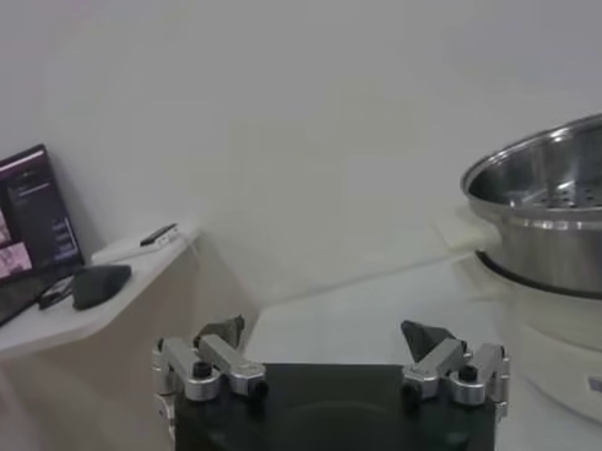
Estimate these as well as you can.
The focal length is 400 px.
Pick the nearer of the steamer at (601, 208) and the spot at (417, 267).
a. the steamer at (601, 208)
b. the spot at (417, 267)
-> a.
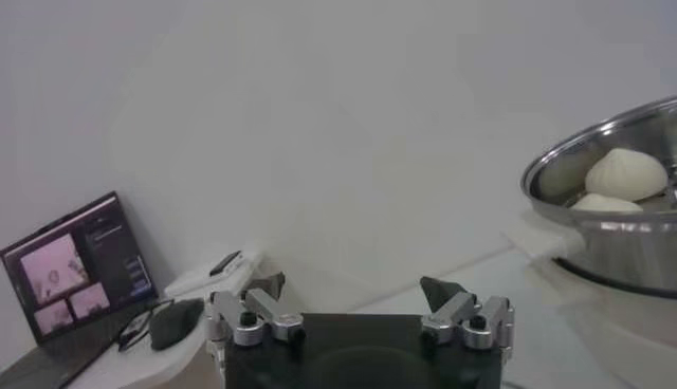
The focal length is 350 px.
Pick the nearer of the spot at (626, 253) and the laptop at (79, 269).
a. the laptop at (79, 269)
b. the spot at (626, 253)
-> b.
